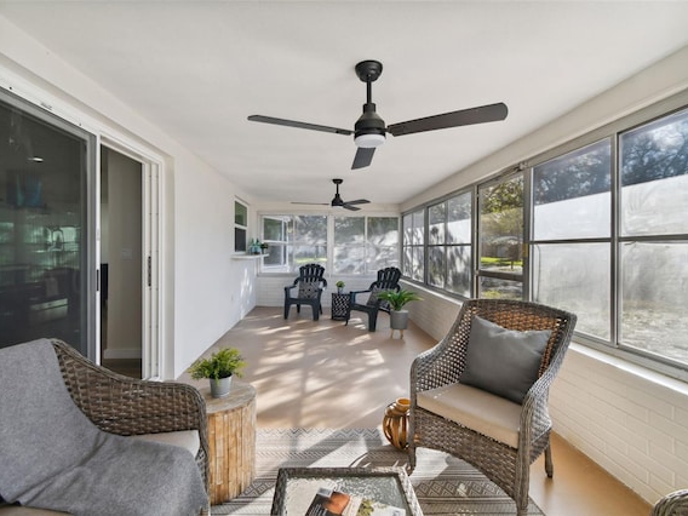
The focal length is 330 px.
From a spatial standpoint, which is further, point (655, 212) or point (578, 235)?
point (578, 235)

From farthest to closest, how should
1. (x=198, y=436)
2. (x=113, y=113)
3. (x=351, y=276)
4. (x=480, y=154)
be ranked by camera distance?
(x=351, y=276)
(x=480, y=154)
(x=113, y=113)
(x=198, y=436)

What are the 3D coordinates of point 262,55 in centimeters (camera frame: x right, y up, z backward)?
(-43, 107, -174)

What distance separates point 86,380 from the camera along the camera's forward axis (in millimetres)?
1388

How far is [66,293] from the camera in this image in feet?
6.39

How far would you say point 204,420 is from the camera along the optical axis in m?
1.41

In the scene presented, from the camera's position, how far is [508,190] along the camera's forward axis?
3416 mm

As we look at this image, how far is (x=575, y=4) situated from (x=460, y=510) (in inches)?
91.4

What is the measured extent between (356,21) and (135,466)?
1973mm

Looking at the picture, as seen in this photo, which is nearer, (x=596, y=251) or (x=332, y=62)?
(x=332, y=62)

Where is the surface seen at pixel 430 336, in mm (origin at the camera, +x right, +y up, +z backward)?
(1264, -1149, -4922)

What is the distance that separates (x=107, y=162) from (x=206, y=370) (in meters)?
3.31

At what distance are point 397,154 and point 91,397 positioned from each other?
128 inches

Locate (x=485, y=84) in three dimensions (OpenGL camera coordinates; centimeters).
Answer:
(85, 106, -205)

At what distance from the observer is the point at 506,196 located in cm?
343

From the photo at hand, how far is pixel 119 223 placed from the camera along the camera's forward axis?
146 inches

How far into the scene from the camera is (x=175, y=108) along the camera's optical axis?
240cm

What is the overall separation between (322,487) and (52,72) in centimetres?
239

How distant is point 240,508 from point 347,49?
7.60 feet

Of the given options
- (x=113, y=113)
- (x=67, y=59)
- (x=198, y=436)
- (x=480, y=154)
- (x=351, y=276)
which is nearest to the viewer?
(x=198, y=436)

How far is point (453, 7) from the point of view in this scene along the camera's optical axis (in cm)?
141

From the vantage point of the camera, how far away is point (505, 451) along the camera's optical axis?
158 cm

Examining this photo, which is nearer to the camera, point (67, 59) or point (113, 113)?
point (67, 59)
